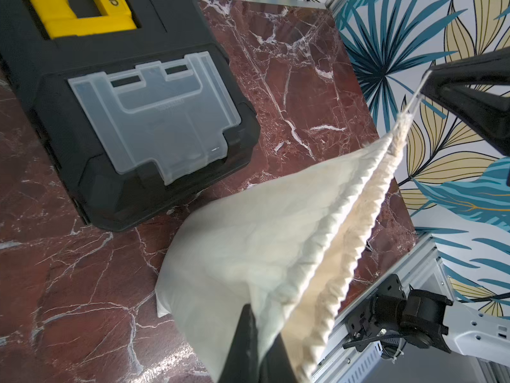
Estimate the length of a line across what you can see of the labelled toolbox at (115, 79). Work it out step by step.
True size ~ 19.1 cm
Opposite edges: (32, 124), (209, 29)
Apparent size = sqrt((209 - 32)**2 + (124 - 29)**2) = 201 px
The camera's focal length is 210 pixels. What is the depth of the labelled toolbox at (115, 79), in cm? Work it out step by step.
Distance = focal length * true size / apparent size = 210 * 19.1 / 201 = 20.0 cm
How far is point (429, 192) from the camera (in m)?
0.629
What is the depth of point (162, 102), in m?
0.201
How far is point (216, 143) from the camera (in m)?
0.219
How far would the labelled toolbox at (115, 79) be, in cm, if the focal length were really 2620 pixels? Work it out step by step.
Distance = focal length * true size / apparent size = 2620 * 19.1 / 201 = 249.0 cm
